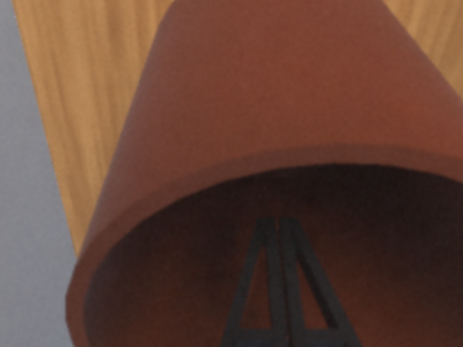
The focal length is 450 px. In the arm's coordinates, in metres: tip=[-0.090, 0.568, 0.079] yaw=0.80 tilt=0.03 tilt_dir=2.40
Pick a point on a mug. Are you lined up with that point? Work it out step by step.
Mug: at (374, 229)
Spot straight below the gripper: (261, 82)
Gap right in the picture ≈ 0.034 m
Gap up in the picture ≈ -0.029 m
Picture right, in the arm's axes = (cos(yaw), sin(yaw)) = (cos(0.80), sin(0.80)) = (0.697, 0.717)
Picture up, in the arm's axes = (-sin(yaw), cos(yaw)) = (-0.717, 0.697)
Move = gap right × picture right + gap up × picture up = 0.034 × (0.697, 0.717) + (-0.029) × (-0.717, 0.697) = (0.044, 0.004) m
Target = tip + move = (-0.090, 0.568) + (0.044, 0.004) = (-0.046, 0.572) m
Distance to move = √(0.044² + 0.004²) = 0.044 m
Lined up (within 0.02 m)? 0.044 ≥ 0.02, so no
